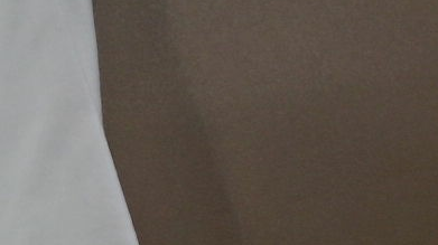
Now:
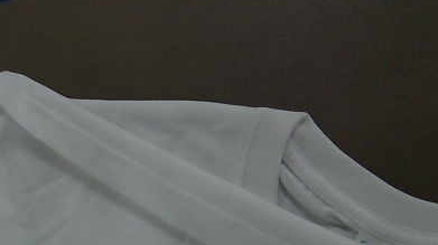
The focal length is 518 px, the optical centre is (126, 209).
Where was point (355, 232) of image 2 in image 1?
out of view
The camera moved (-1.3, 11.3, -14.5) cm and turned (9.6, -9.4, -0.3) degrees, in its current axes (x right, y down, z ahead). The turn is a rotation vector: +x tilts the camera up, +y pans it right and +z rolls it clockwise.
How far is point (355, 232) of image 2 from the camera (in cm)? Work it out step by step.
Match in image 1: out of view, so can't triangulate
Depth by eye ≈ 28.7 cm
